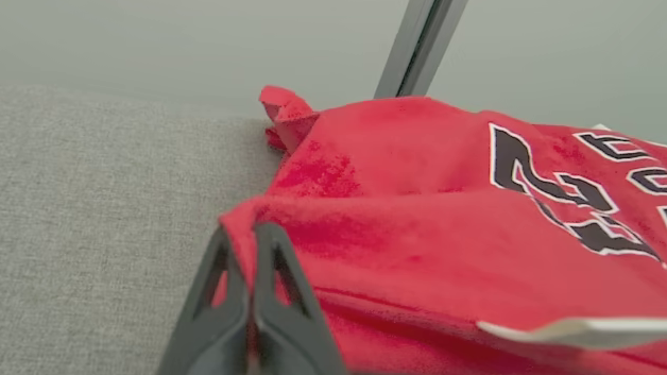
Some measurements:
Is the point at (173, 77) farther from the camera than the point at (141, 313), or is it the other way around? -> point at (173, 77)
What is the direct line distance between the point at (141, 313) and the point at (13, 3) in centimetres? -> 53.4
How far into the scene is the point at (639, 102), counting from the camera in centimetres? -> 76.2
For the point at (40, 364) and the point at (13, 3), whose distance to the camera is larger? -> point at (13, 3)
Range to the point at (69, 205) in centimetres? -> 20.5
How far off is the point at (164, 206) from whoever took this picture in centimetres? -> 22.2
